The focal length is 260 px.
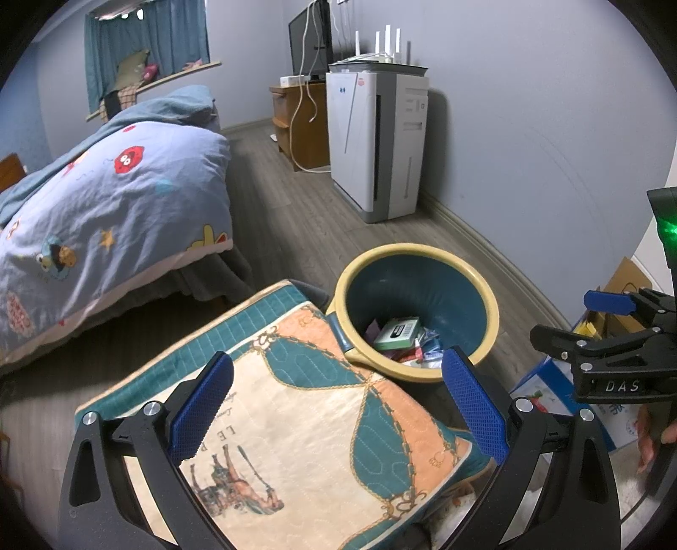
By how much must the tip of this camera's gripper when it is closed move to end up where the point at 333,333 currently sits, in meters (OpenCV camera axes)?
(-0.008, 0.042, 0.238)

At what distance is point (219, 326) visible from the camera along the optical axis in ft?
1.25

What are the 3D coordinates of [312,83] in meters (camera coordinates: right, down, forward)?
(-0.135, -0.986, 1.038)

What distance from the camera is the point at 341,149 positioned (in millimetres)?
946

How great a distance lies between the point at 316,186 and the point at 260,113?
1.91 m

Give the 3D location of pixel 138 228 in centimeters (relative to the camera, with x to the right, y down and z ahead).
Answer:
(-36.9, -9.4, 37.0)

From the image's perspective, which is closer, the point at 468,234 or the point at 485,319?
the point at 485,319

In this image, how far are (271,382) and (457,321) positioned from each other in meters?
0.36

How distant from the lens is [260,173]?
1.38 metres

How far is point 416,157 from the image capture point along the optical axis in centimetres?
83.4

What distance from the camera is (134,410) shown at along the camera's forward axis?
26.9cm

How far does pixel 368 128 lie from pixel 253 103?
228.5 cm

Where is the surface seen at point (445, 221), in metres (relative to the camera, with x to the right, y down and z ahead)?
(0.408, -0.225, 0.923)

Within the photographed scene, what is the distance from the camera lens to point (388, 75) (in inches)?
23.09

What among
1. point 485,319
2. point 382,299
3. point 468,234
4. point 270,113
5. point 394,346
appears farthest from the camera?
point 270,113

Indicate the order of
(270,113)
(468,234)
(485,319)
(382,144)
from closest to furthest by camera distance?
1. (485,319)
2. (382,144)
3. (468,234)
4. (270,113)

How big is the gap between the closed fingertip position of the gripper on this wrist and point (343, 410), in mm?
206

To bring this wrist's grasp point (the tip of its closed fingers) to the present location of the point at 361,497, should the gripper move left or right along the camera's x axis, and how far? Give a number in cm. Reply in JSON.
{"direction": "right", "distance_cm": 2.6}

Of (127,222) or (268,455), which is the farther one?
(127,222)

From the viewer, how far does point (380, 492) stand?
217 millimetres

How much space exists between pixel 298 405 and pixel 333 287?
0.47 m

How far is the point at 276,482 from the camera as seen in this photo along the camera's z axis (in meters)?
0.23

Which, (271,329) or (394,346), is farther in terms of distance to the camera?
(394,346)

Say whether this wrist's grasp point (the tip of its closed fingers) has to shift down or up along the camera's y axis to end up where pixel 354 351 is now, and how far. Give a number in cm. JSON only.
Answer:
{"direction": "down", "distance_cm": 5.6}

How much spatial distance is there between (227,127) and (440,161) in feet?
8.06

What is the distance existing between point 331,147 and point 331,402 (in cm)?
103.4

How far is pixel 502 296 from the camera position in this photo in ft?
2.29
